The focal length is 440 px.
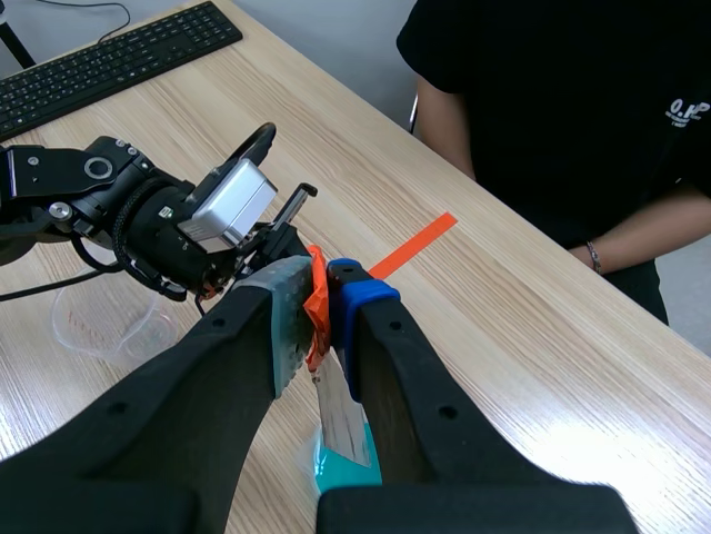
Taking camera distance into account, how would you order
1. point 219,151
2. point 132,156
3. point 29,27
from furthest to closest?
point 29,27 > point 219,151 > point 132,156

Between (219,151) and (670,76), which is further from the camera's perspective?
(219,151)

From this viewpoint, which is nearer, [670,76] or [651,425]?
[651,425]

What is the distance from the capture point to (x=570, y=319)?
1.532ft

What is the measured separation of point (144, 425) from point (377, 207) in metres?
0.500

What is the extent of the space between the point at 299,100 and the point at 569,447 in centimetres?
56.8

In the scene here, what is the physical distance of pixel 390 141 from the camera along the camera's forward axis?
60.8 cm

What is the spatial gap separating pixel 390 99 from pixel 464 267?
642 mm

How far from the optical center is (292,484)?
388 millimetres

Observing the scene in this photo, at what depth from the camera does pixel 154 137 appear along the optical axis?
0.617m

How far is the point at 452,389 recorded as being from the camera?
7.2cm

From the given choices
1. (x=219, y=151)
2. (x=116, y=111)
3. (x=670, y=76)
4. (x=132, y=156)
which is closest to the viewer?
(x=132, y=156)

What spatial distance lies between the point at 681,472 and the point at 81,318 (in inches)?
24.35

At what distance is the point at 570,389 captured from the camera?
1.407 feet

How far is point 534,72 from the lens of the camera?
0.527 meters

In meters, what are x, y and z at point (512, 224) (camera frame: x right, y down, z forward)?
(0.185, -0.049, 0.532)

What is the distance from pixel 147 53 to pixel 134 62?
0.027 m

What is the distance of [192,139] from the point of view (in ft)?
2.015

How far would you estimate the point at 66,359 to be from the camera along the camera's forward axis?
0.449m

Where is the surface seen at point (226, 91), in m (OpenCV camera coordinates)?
(-0.210, -0.266, 0.667)

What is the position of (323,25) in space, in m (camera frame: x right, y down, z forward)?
(-0.075, -0.473, 0.852)

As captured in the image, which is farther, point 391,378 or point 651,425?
point 651,425

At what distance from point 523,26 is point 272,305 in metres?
0.537
